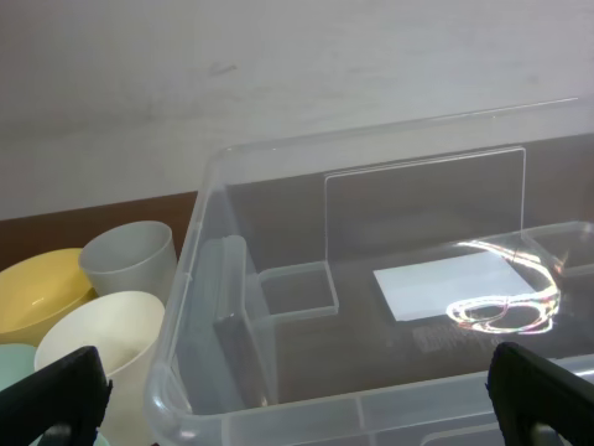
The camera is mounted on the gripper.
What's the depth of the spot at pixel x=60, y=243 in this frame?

The depth is 54.6 centimetres.

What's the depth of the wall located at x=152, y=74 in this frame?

The depth is 54.7 centimetres.

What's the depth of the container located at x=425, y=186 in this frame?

The depth is 37.1 centimetres.

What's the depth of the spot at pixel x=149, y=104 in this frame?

The depth is 56.5 centimetres.

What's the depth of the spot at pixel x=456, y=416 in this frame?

The depth is 13.2 centimetres.

